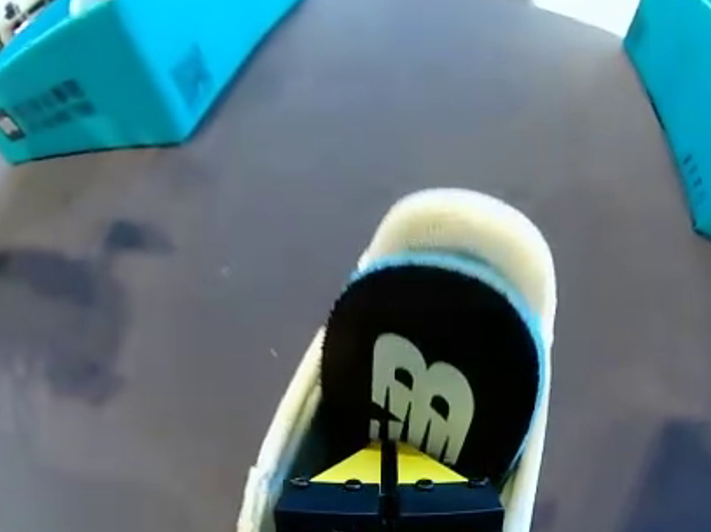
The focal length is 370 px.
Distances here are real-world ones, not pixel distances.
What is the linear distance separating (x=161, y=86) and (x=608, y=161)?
334 mm

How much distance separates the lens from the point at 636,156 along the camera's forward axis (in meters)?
0.227

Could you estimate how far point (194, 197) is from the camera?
23.8 cm

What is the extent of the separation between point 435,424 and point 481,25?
1.292ft

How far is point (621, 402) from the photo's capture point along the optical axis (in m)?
0.154

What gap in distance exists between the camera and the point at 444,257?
0.073 meters

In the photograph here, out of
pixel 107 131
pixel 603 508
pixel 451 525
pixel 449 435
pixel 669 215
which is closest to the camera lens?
pixel 451 525

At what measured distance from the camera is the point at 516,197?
21.5 cm

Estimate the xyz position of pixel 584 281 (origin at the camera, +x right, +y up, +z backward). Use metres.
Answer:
(0.134, -0.006, -0.187)

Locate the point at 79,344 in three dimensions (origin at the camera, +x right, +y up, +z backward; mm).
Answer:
(-195, -47, -200)

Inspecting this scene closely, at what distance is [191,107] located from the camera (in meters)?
0.254

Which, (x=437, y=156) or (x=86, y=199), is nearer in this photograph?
(x=437, y=156)

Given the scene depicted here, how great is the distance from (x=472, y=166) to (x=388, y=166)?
5.5 centimetres

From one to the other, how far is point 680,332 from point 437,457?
201mm

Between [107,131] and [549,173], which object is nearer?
[549,173]

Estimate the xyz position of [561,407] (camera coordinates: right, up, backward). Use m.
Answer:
(0.106, -0.072, -0.159)

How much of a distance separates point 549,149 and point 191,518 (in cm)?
33.0

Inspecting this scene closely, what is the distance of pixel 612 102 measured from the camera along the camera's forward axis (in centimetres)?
25.7

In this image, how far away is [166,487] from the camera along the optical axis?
0.158 m

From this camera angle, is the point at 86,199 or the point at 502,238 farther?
the point at 86,199

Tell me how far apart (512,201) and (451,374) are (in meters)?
0.169

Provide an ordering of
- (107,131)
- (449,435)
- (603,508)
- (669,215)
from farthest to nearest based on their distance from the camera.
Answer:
(107,131) > (669,215) > (603,508) > (449,435)

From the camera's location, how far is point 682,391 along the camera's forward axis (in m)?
0.149
